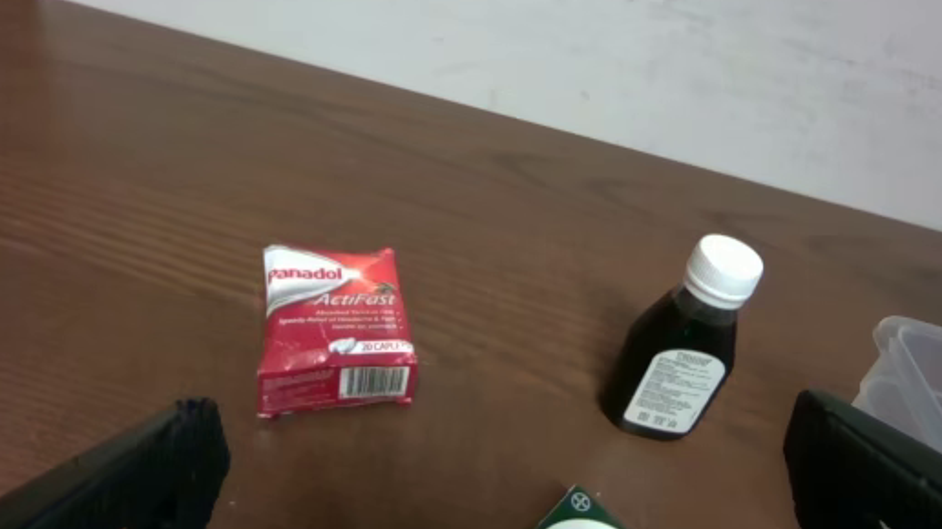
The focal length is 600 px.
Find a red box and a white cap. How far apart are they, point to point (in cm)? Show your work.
Red box: at (338, 360), depth ≈ 26.5 cm
White cap: at (725, 267), depth ≈ 25.5 cm
Gap in the image plane ≈ 17.4 cm
Depth gap = 26.5 - 25.5 = 1.0 cm
Total distance = √(gap in the image plane² + depth gap²) = √(17.4² + 1.0²) = 17.4 cm
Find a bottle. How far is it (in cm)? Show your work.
Position in the image: (676, 362)
Edges: (646, 312), (731, 368)
Size in pixels = √((731 - 646)² + (368 - 312)²) = 102 px
Real size ≈ 4.7 cm
Distance from the camera = focal length · real size / size in pixels = 600 · 4.7 / 102 = 27.6 cm
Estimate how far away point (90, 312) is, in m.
0.298
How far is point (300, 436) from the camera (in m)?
0.267
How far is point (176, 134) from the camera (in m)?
0.457
